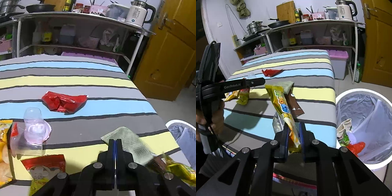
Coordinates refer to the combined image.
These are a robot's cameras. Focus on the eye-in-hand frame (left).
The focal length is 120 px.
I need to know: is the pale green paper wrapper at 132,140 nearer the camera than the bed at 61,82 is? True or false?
True
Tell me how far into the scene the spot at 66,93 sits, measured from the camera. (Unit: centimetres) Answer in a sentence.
The camera is separated from the spot at 66,93 by 24.5 cm.
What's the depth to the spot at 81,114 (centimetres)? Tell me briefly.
The spot at 81,114 sits 20.6 cm from the camera.
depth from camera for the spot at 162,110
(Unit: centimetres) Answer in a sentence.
The distance from the camera to the spot at 162,110 is 119.3 cm.
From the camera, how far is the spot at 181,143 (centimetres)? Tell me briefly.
The camera depth at the spot at 181,143 is 32.6 cm.
